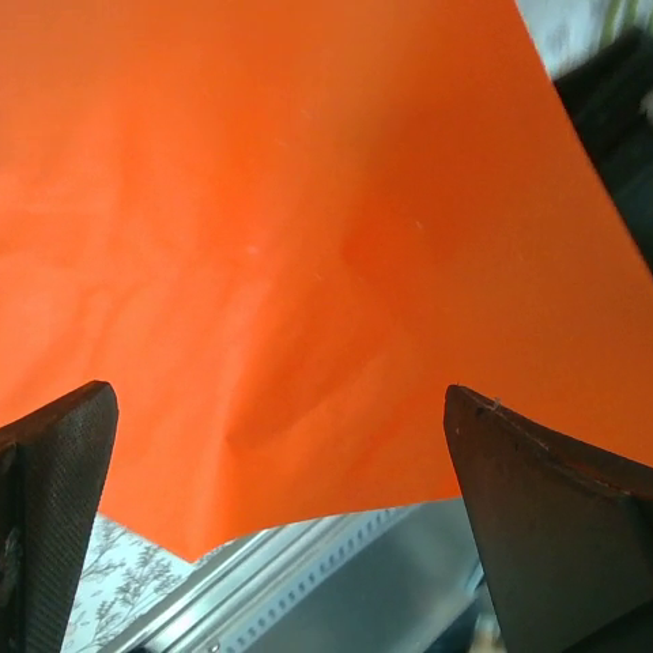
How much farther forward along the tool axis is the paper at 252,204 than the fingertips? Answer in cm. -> 11.3
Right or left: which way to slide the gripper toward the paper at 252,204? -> left
